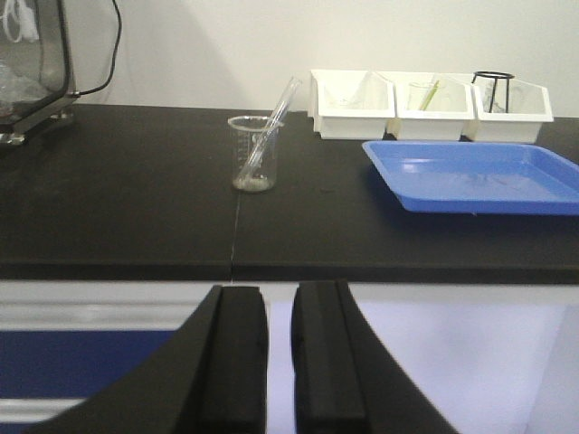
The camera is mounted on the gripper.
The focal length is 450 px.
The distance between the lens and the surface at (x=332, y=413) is 7.1 centimetres.
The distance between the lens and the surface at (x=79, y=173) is 69.6 centimetres.
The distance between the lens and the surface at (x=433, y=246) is 52.7 centimetres.
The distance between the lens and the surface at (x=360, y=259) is 49.4 centimetres.
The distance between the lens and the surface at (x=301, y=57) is 110.7 centimetres.
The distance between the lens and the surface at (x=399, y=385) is 7.8 centimetres.
